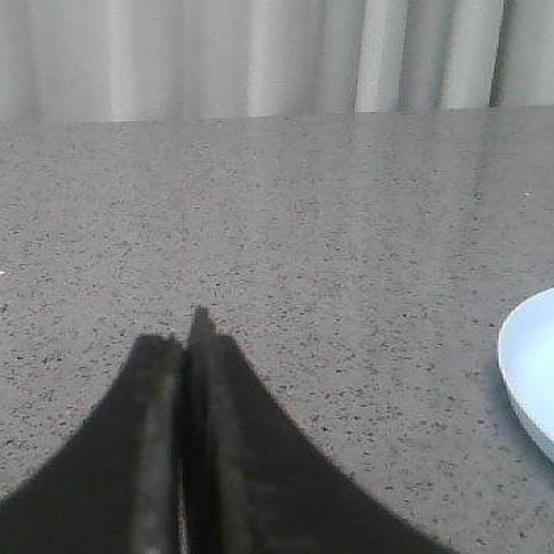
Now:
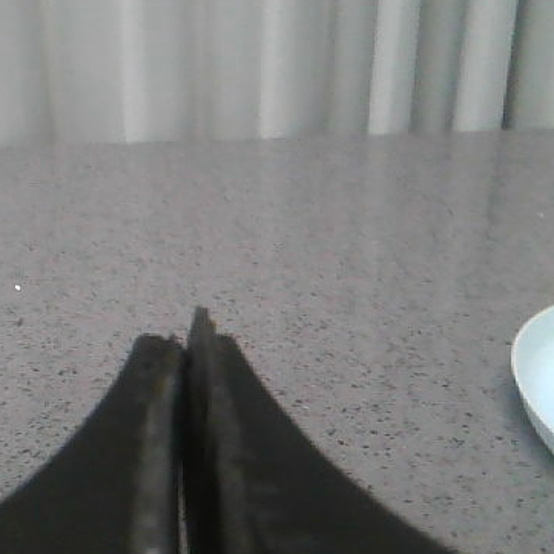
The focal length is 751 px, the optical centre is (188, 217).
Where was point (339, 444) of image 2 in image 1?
[323, 430]
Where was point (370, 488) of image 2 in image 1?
[353, 475]
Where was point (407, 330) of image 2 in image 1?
[392, 314]
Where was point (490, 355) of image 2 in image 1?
[474, 337]
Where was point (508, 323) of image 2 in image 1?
[492, 304]
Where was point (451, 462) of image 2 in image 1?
[434, 448]
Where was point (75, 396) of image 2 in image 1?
[60, 384]
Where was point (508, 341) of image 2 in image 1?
[492, 324]
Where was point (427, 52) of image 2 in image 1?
[415, 29]
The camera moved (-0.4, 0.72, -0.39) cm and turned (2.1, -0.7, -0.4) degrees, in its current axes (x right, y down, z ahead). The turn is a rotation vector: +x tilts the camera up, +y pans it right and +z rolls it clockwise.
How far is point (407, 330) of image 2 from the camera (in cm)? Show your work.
Same point in image 1: (392, 314)
Lens distortion: small
With the camera's turn undone = (392, 314) rotated by (-2.1, 0.7, 0.4) degrees = (402, 344)
Disparity in y = 344 - 330 = 14 px
Pixels from centre = 344 - 217 = 127 px
Depth = (focal length · move down - pixels from centre · move ahead) / disparity = (751 · 0.72 - 127 · (-0.39)) / 14 = (540.72 - (-49.53)) / 14 = 590.25 / 14 = 42.2 cm
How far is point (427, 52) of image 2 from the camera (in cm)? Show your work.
Same point in image 1: (415, 29)
Lens distortion: small
With the camera's turn undone = (415, 29) rotated by (-2.1, 0.7, 0.4) degrees = (424, 59)
Disparity in y = 59 - 52 = 7 px, too small to triangulate
Depth ≈ 72.7 cm
